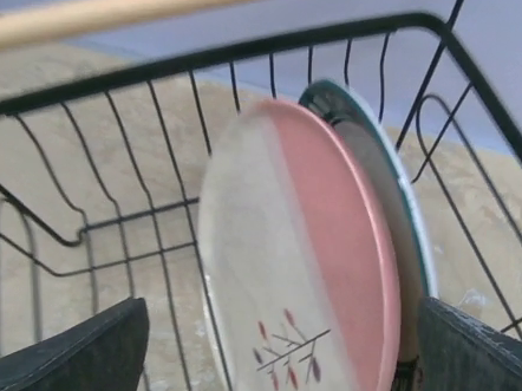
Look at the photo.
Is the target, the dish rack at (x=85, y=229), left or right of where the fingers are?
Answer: left
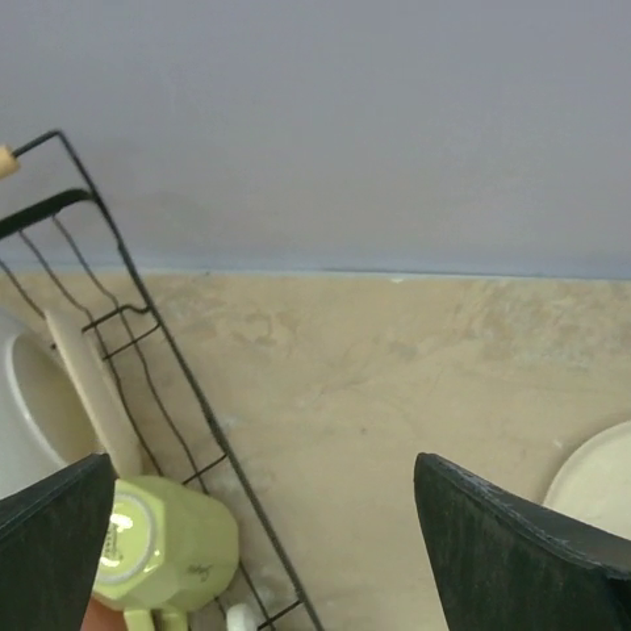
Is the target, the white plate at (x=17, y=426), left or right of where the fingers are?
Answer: left
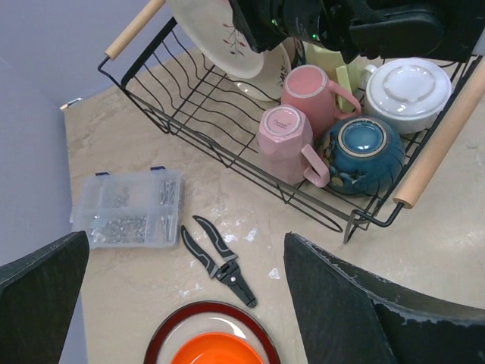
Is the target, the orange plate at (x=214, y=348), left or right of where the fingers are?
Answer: right
